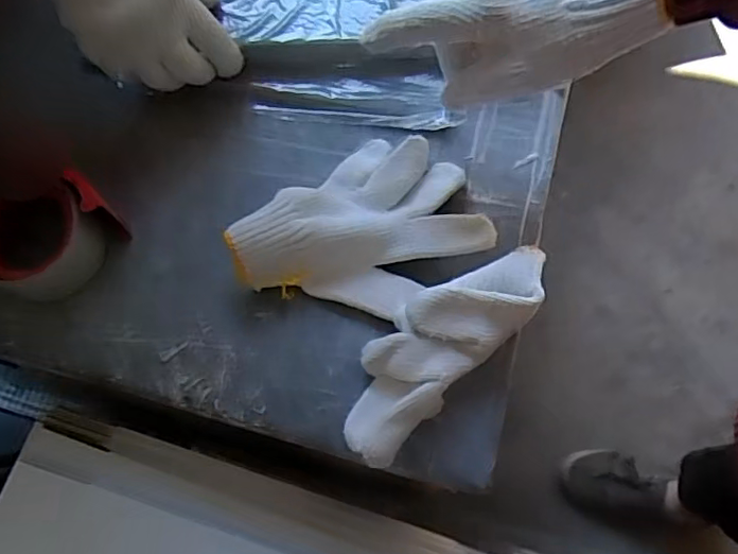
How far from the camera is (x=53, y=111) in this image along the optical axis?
0.444m

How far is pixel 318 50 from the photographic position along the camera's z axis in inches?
18.50

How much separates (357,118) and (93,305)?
0.241m

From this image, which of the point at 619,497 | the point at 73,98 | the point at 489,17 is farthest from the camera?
the point at 619,497

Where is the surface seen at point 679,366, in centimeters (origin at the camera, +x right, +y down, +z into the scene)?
(50.9, 14.7, 99.0)

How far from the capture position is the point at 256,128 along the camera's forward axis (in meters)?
0.478

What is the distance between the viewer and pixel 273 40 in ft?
1.525

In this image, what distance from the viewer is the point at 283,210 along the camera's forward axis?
0.414m

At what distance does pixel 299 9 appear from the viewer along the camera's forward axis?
1.551 ft

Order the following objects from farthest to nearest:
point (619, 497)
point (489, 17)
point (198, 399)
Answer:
point (619, 497)
point (198, 399)
point (489, 17)

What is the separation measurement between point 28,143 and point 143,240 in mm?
103

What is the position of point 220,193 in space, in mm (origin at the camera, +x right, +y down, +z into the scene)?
(-115, -64, 465)

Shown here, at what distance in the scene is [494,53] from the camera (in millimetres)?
355

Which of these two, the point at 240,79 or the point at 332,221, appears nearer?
the point at 332,221

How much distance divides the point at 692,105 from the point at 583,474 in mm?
696

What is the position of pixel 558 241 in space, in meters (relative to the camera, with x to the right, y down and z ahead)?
(0.345, -0.065, 1.099)

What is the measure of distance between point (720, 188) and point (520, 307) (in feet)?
2.981

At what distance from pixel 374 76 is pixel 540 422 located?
69.6cm

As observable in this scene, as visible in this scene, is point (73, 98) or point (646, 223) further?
point (646, 223)

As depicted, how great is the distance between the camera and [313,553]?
1.538 feet

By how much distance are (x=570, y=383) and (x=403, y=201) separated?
0.678 m

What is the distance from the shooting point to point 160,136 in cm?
47.4

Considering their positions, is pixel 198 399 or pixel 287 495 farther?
pixel 287 495
